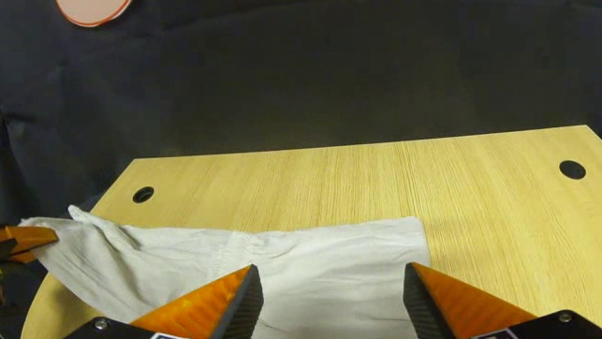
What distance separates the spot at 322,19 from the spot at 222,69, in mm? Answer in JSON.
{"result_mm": 199}
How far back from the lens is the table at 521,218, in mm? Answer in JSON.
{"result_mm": 341}
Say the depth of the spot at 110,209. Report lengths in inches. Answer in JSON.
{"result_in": 23.4}
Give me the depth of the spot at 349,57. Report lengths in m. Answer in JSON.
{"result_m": 0.416}
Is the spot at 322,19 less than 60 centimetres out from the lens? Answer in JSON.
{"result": true}
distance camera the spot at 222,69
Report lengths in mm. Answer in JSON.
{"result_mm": 472}
